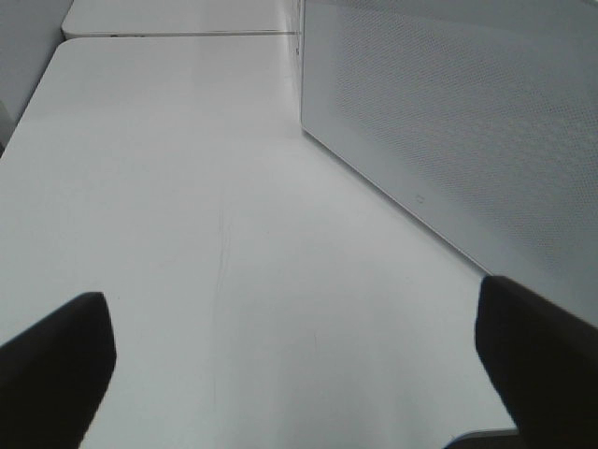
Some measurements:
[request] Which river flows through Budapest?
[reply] The Danube flows through Budapest.
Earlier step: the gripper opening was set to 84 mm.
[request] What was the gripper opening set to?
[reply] 84 mm
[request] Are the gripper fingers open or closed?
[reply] Open
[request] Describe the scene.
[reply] A mostly bare, smooth white surface fills much of the view. A large grey panel stands at the upper right, and dark gripper fingers show at the lower left and right edges.
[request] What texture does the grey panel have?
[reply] Fine, speckled texture
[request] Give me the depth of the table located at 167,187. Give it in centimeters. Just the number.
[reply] 48.6
